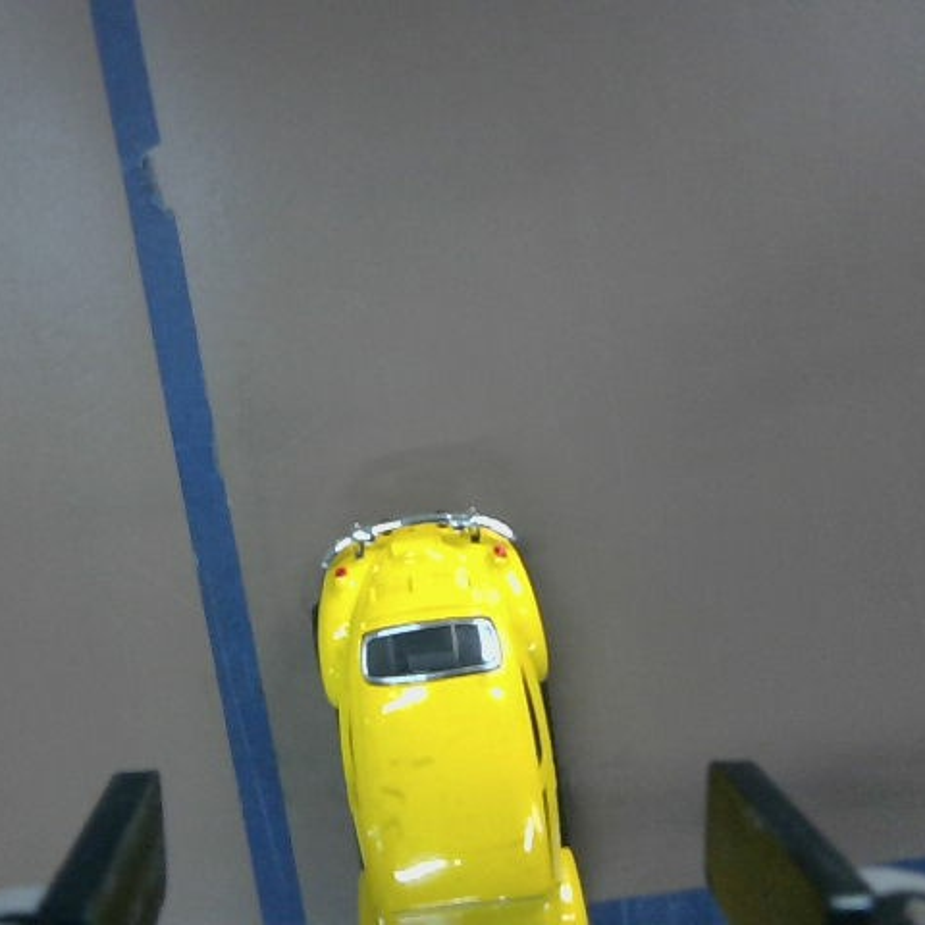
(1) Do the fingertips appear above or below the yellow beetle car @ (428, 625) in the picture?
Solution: Below.
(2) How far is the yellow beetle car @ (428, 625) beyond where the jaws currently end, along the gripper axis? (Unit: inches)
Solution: 0.5 in.
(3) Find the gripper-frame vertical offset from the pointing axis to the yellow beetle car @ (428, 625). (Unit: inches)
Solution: 1.0 in up.
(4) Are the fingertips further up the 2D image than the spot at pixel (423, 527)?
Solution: No.
